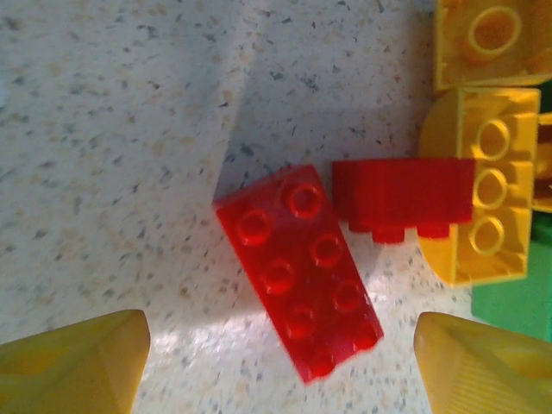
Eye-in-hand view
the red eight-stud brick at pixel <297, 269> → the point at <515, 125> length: 89 mm.
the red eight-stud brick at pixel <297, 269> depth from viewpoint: 97 mm.
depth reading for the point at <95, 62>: 97 mm.
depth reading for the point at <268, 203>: 92 mm.
